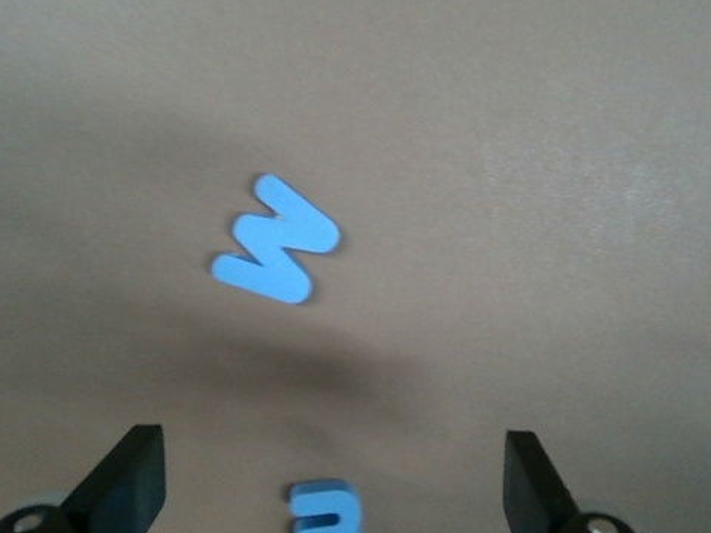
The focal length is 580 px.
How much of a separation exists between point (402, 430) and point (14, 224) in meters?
0.148

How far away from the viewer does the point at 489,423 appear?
211 mm

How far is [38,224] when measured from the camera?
190 mm

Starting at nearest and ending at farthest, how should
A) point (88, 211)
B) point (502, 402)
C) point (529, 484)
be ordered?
point (529, 484) < point (88, 211) < point (502, 402)

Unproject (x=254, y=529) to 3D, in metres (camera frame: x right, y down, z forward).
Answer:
(-0.036, 0.095, 0.214)

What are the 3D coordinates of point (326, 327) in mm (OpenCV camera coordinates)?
(-10, 21, 201)

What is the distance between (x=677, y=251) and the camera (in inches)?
8.02

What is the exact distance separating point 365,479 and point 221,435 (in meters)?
0.054

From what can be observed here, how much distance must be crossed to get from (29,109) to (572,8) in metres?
0.180

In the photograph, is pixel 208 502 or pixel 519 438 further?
pixel 208 502

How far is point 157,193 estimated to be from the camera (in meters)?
0.190

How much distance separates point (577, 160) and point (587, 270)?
3.9 cm

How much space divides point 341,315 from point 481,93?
8.9cm

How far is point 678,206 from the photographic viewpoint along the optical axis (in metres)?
0.201

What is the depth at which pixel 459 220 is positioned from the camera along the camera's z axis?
197mm

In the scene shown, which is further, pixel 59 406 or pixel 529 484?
pixel 59 406

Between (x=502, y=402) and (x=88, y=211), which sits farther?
(x=502, y=402)

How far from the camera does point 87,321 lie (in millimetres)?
197

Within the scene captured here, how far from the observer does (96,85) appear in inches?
7.21

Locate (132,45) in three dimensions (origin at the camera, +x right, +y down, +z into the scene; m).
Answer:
(-0.071, -0.070, 0.181)

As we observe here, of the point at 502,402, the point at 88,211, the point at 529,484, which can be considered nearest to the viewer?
the point at 529,484

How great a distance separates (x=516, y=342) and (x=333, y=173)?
88 millimetres

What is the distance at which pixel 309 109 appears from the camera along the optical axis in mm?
188
